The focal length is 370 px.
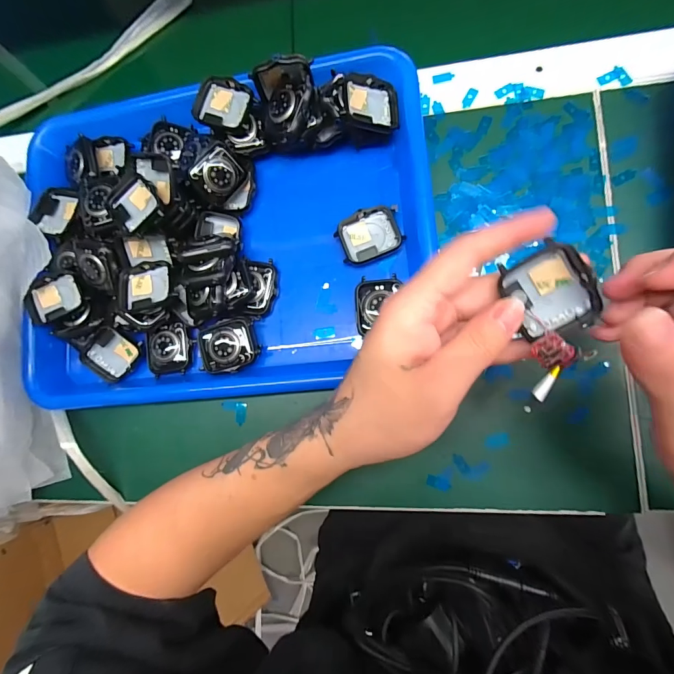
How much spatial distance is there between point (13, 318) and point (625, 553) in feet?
2.039

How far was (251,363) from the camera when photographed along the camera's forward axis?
0.284 m

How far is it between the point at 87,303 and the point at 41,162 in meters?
0.136

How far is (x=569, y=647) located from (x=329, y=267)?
33.7 centimetres

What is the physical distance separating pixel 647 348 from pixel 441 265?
0.088 meters

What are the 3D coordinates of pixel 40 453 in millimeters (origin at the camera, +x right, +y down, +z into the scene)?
(-241, 95, 301)

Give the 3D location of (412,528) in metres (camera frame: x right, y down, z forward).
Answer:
(0.076, 0.193, 0.372)

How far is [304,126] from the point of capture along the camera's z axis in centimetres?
27.5

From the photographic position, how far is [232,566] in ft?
2.931

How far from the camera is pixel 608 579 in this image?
1.178 feet

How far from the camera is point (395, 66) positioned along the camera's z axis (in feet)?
0.893

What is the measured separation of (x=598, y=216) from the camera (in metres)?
0.266

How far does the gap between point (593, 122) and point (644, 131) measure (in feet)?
0.113

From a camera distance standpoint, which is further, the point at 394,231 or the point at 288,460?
the point at 394,231

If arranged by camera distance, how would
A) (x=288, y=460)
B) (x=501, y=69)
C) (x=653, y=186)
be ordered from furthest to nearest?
(x=501, y=69)
(x=653, y=186)
(x=288, y=460)

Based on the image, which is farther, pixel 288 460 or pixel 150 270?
pixel 150 270

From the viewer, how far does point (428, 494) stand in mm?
269

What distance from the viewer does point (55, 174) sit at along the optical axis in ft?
1.086

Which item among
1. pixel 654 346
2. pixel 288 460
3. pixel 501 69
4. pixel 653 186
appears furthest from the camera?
pixel 501 69

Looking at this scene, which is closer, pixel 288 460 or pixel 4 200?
pixel 288 460

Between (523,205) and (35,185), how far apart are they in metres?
0.407

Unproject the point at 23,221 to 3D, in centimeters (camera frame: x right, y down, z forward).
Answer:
(-25.5, -9.4, 30.0)

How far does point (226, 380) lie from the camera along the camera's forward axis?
28.5 centimetres
